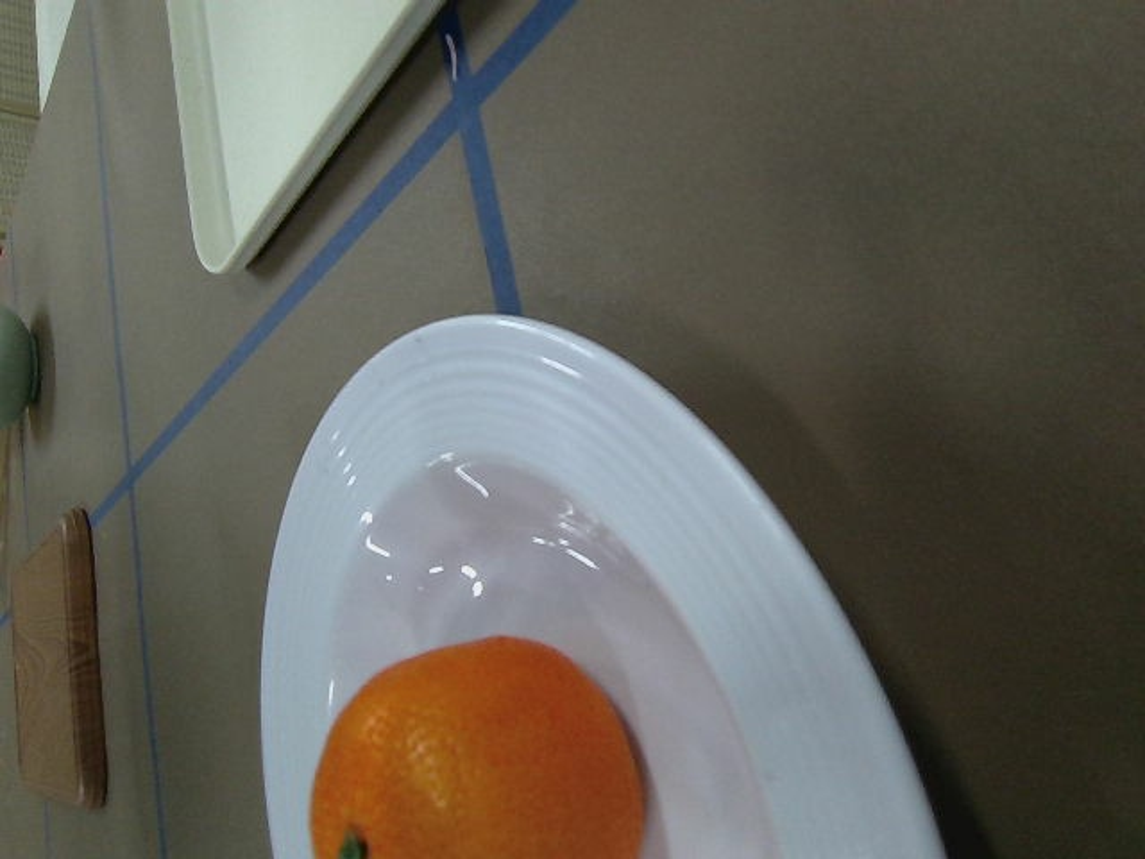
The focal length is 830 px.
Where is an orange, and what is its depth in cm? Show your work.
Location: (483, 750)
Edges: (324, 748), (632, 748)
Span in the image = 632 − 324 = 308 px
Actual span ≈ 6.3 cm
Depth = focal length × actual span ÷ span in the image = 830 × 6.3 ÷ 308 = 17.0 cm
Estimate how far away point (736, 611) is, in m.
0.12
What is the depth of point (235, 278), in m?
0.38
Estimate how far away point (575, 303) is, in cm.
20.4
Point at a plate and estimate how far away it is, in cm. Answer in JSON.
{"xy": [498, 478], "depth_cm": 18.4}
